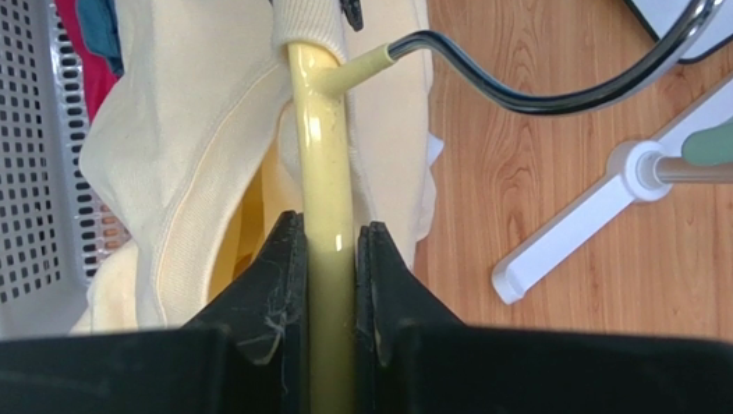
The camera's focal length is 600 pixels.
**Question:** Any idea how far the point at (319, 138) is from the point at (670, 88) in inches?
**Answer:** 22.7 inches

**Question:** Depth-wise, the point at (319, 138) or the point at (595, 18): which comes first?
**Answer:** the point at (319, 138)

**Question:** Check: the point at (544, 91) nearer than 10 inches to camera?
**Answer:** no

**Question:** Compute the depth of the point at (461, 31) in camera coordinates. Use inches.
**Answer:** 20.9 inches

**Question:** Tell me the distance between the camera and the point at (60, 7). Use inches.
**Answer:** 16.3 inches

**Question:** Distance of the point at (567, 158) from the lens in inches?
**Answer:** 22.4 inches

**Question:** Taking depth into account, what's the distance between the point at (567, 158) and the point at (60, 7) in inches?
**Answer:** 17.7 inches

